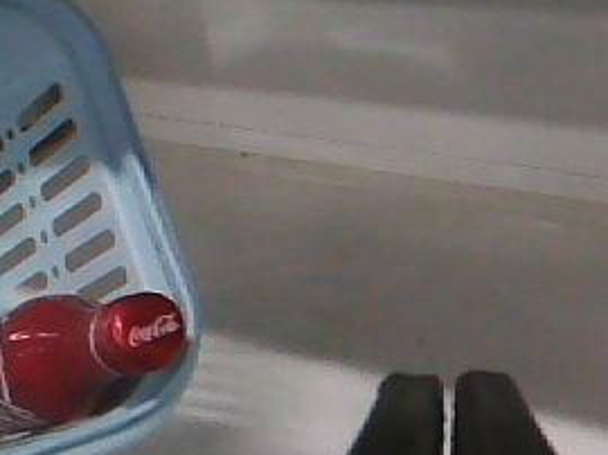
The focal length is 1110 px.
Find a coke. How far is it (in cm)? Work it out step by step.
Position in the image: (28, 370)
Endpoints: (27, 302), (59, 422)
Apparent span = √((59 − 27)² + (422 − 302)²) = 124 px
Real span ≈ 4.9 cm
Distance = focal length × real span ÷ apparent span = 1110 × 4.9 ÷ 124 = 43.9 cm
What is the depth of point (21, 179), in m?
0.529
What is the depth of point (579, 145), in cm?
69.5
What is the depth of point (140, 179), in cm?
47.8
